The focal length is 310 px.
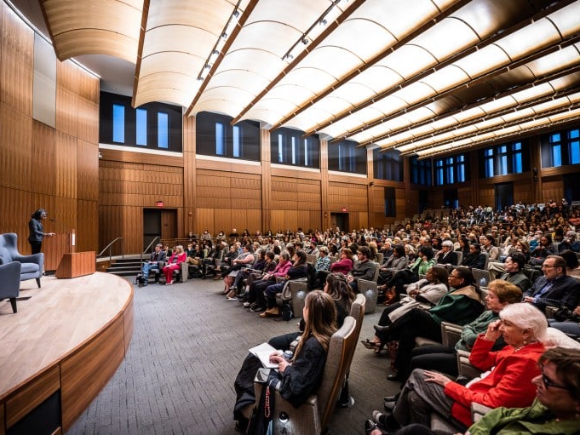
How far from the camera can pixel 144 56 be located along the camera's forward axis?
8.61 m

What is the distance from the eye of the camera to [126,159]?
1215 cm

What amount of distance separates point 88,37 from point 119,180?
208 inches

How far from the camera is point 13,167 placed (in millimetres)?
7049

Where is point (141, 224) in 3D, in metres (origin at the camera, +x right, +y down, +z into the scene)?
(-5.88, 0.27, 12.45)

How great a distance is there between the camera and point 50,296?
450cm

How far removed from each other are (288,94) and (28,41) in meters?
7.23

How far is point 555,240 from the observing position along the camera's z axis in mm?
7412

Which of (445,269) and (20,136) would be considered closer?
(445,269)

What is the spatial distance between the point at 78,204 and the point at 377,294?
9.23m

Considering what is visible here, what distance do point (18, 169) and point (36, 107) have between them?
5.87ft

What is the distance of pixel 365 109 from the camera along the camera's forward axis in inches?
483

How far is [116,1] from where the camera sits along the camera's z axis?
7.05m

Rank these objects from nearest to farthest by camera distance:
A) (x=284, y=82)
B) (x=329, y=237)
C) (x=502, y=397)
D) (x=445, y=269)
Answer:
(x=502, y=397) < (x=445, y=269) < (x=284, y=82) < (x=329, y=237)

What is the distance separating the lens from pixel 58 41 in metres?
7.97

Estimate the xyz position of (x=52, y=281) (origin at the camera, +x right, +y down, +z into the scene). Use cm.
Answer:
(-437, 118, 584)

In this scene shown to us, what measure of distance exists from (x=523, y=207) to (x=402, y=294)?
14376mm

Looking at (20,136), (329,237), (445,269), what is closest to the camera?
(445,269)

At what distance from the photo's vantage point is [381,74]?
379 inches

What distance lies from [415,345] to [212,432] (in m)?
1.77

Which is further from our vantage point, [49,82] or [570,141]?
[570,141]

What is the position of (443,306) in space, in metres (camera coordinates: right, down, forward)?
(1.39, 0.81, 2.70)

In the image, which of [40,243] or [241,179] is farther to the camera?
[241,179]
